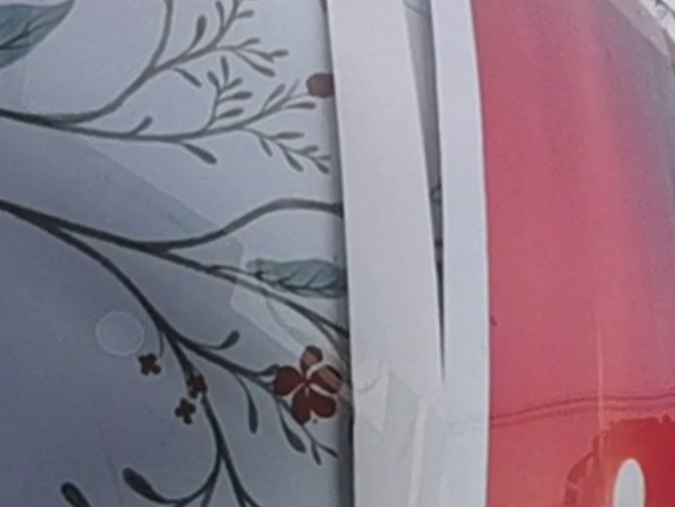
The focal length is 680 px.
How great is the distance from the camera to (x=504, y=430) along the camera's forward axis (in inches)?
6.49

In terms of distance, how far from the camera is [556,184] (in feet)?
0.668

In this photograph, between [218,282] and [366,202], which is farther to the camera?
[366,202]

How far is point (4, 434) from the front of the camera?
0.095 meters

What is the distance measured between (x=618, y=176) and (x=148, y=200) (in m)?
0.179

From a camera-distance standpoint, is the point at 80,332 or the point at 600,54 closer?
the point at 80,332

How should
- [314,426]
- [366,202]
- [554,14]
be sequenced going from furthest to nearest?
[554,14] > [366,202] > [314,426]

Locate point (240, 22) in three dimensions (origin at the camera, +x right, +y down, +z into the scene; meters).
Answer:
(-0.020, -0.051, 0.144)

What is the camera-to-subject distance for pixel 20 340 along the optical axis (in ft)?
0.328

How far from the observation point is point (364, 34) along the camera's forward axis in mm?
166

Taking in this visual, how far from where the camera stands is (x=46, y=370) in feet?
0.334

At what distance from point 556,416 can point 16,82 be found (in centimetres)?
15.7

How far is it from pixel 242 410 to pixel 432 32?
0.117 meters

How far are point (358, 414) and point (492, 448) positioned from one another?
0.043m

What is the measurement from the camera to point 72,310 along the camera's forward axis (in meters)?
0.107

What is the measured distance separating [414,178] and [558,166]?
6.8 cm

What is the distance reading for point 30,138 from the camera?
0.356 feet

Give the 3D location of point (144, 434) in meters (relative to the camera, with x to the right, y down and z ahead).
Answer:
(-0.033, 0.031, 0.110)

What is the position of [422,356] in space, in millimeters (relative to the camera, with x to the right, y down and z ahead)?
(19, 23, 152)

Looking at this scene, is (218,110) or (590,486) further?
(590,486)

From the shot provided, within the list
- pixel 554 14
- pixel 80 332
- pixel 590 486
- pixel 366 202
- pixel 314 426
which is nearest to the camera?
pixel 80 332

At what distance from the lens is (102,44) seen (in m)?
0.121

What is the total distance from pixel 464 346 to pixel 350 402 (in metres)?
0.037
